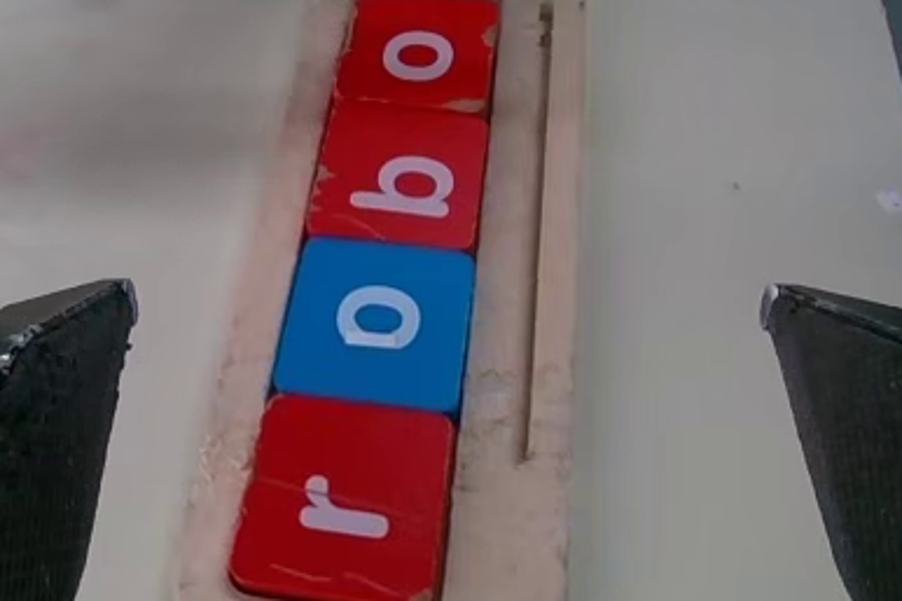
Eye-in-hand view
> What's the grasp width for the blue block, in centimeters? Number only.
3.1
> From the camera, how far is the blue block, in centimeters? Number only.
15.8
